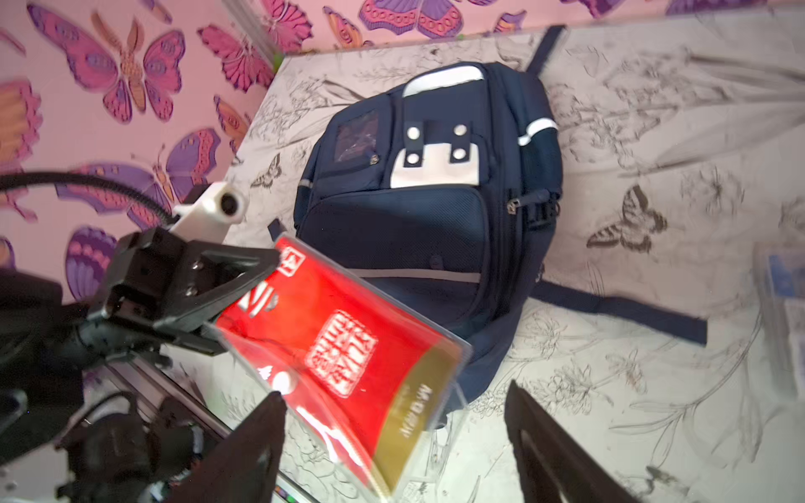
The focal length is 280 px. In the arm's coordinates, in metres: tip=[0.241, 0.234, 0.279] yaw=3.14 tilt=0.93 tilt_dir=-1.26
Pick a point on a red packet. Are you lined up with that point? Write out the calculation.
Red packet: pixel (305, 313)
Spot straight below the gripper: (440, 398)
Offset right in the image ≈ -0.086 m
Offset up in the image ≈ 0.045 m
Image right, in the arm's axes = (cos(yaw), sin(yaw)) = (cos(3.14), sin(3.14)) = (-1.000, 0.002)
Image up, in the arm's axes = (-sin(yaw), cos(yaw)) = (-0.002, -1.000)
Move = offset right × image right + offset up × image up = -0.086 × (-1.000, 0.002) + 0.045 × (-0.002, -1.000) = (0.086, -0.045) m
New position = tip + move = (0.241, 0.234) + (0.086, -0.045) = (0.327, 0.189) m
Length of the move = √(0.086² + (-0.045)²) = 0.097 m
Lined up (within 0.02 m)? 0.097 ≥ 0.02, so no
